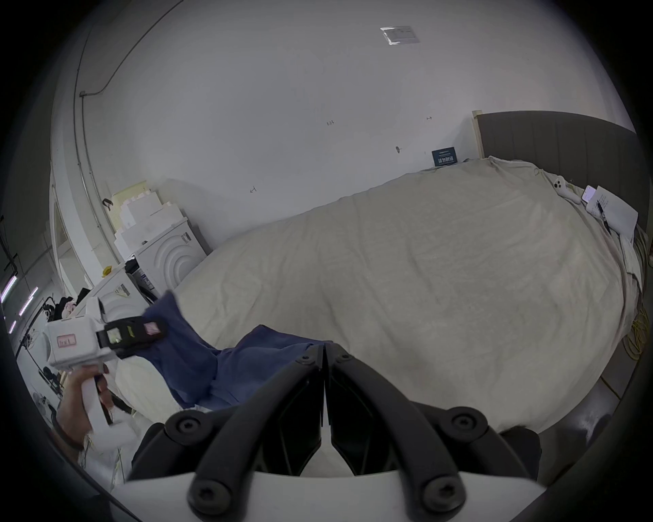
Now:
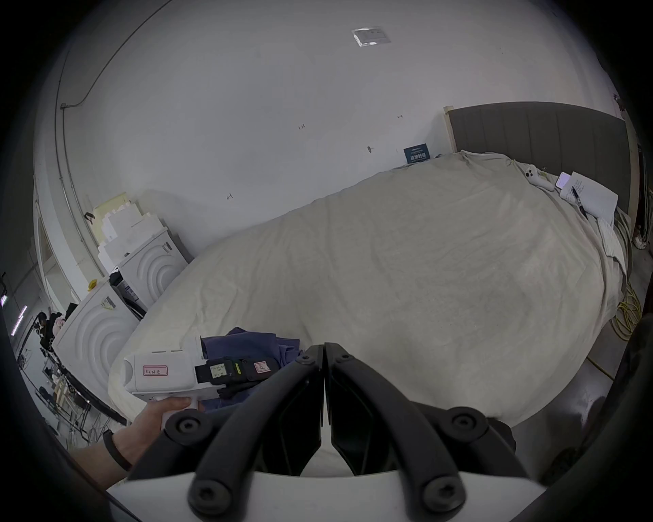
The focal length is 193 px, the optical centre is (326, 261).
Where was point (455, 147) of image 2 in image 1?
[483, 152]
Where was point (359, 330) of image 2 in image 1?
[400, 335]
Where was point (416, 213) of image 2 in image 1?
[450, 217]
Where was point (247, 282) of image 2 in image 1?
[273, 278]
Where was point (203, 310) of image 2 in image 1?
[224, 304]
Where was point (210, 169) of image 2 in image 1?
[234, 162]
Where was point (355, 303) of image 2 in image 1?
[394, 306]
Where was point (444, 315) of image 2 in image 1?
[484, 323]
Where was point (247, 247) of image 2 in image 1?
[272, 242]
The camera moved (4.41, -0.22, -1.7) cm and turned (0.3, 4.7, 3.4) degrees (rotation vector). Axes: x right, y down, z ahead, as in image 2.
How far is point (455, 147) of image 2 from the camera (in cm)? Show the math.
Match in image 1: (483, 152)
Lens distortion: too large to triangulate
Depth: about 94.1 cm
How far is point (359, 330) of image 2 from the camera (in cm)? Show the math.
Match in image 1: (400, 335)
Lens distortion: too large to triangulate
Depth: about 29.2 cm
